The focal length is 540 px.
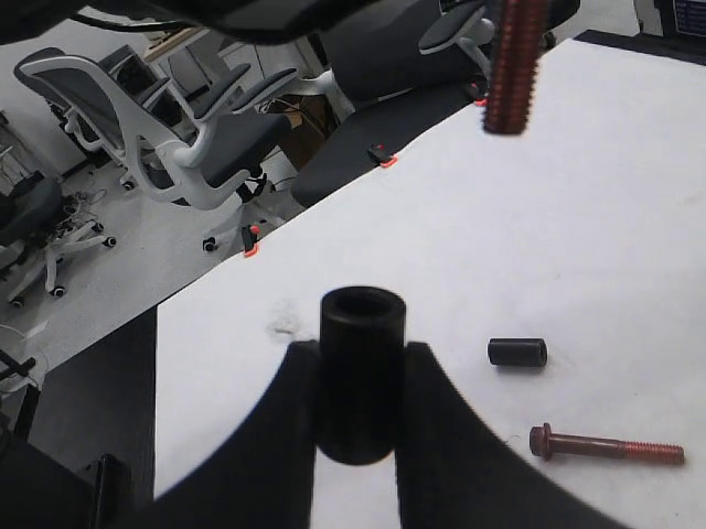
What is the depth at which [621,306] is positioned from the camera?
13.49 inches

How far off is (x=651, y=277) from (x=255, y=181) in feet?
4.84

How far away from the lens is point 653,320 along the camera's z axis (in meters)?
0.33

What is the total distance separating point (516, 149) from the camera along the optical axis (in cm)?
52.4

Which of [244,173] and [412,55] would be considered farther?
[244,173]

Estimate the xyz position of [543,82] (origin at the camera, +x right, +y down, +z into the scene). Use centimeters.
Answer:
(20.4, -17.6, 59.6)

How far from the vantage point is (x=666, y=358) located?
30.5 centimetres

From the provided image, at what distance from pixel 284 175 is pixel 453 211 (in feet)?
5.43

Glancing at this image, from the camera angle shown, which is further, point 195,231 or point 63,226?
point 63,226

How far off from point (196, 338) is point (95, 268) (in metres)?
1.86

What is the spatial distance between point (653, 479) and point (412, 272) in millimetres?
236

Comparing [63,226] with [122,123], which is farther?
[63,226]

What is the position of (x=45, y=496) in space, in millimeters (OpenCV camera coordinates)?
(-212, 174, 371)

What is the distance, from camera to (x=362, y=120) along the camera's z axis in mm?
1432

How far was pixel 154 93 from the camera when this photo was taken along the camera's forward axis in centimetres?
177.1

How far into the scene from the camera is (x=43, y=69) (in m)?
1.46

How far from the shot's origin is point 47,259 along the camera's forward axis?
2.18m
